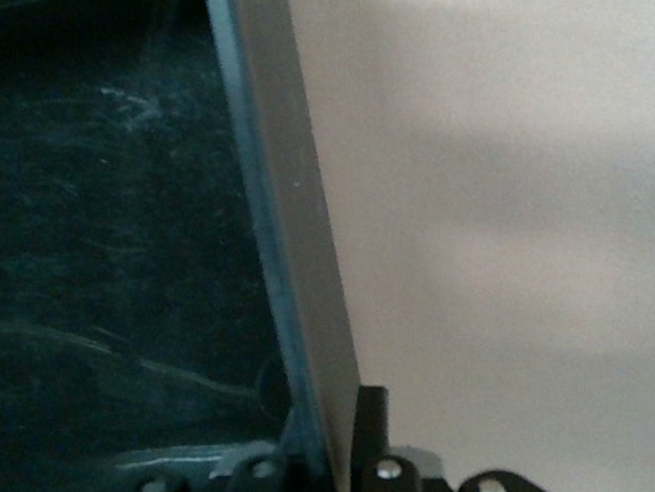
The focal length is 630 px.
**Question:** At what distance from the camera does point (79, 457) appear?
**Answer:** roughly 243 mm

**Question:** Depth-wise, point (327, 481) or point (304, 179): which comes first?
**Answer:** point (327, 481)

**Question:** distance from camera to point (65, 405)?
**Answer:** roughly 238 mm

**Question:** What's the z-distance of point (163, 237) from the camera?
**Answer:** roughly 215 mm

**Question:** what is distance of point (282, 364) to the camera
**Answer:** roughly 221 mm

